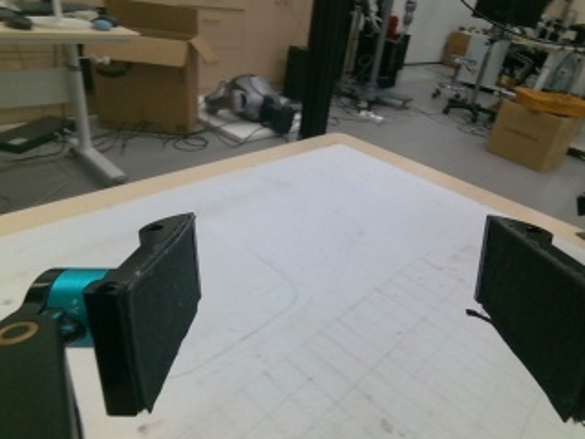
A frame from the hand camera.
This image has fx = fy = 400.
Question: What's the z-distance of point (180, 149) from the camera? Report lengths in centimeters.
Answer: 216.0 cm.

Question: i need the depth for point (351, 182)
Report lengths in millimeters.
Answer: 550 mm.

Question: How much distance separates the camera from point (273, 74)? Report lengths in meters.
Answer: 3.165 m.

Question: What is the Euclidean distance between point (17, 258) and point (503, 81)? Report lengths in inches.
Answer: 177.9 in.

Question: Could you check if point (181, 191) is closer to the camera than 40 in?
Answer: Yes.

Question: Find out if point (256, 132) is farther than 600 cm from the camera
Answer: No.

